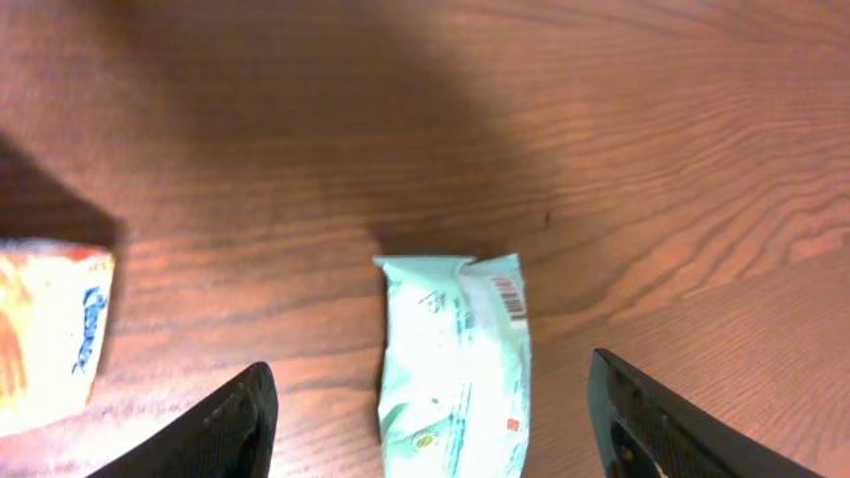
1. Please give the horizontal and the vertical move that line up the jaws with the packet @ (55, 272). Give it in mm. Tell me briefly.
Adjust 115 millimeters left and 5 millimeters up.
2. How far does the arm still need to advance before the fingertips are even with the packet @ (55, 272), in mm? Tell me briefly.
About 44 millimeters.
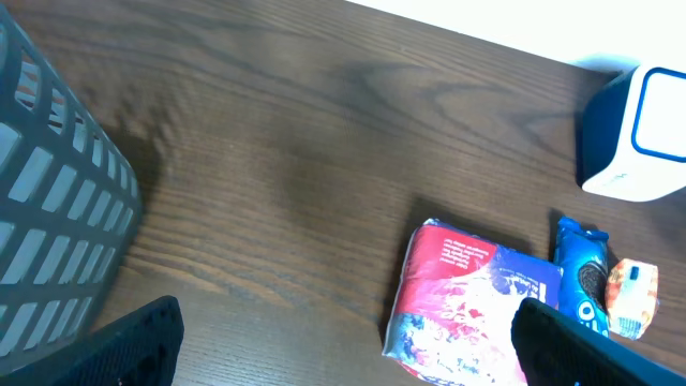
3. How far does the arm still need to advance before the fingertips are even with the blue packet, in mm? Tell me briefly.
About 218 millimeters.
